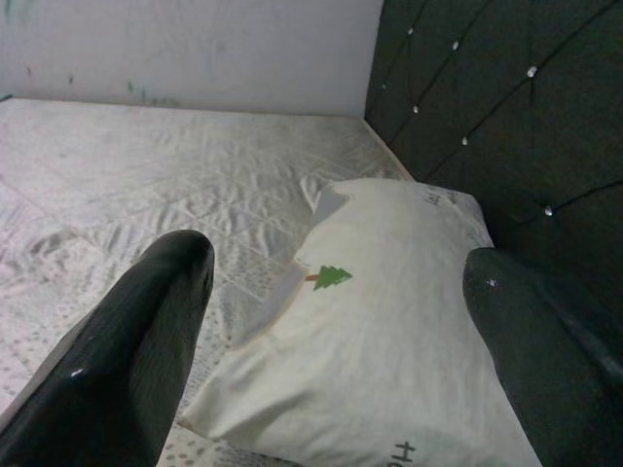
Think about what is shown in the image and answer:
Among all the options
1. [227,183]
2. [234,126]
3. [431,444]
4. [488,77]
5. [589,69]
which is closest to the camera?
[431,444]

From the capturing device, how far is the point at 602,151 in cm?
55.9

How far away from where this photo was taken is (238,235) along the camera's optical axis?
79.3cm

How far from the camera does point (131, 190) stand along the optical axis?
34.84 inches

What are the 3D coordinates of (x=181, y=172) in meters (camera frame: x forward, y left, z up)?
(0.985, 0.339, 0.155)

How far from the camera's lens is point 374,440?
370 millimetres

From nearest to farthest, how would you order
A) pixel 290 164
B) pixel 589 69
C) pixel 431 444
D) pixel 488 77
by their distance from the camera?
pixel 431 444, pixel 589 69, pixel 488 77, pixel 290 164

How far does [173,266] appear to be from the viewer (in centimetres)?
8.0

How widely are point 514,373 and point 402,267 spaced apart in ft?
1.375

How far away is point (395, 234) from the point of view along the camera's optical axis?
1.806 feet

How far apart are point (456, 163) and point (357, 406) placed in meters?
0.677

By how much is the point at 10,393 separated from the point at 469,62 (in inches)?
37.93

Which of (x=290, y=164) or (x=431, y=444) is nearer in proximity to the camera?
(x=431, y=444)

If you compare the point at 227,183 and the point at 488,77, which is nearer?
the point at 488,77

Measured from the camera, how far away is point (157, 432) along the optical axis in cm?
7.4

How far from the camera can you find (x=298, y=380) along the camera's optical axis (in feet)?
1.303

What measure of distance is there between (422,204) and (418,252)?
0.474 ft

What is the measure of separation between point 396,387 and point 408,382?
13 millimetres

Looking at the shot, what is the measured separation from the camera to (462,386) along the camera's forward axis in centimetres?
38.4

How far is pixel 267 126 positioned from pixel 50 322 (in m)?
0.920

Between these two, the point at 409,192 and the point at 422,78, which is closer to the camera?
the point at 409,192

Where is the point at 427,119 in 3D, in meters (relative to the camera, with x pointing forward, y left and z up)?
(1.028, -0.283, 0.300)

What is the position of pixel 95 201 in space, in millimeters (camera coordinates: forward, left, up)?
(830, 467, 70)
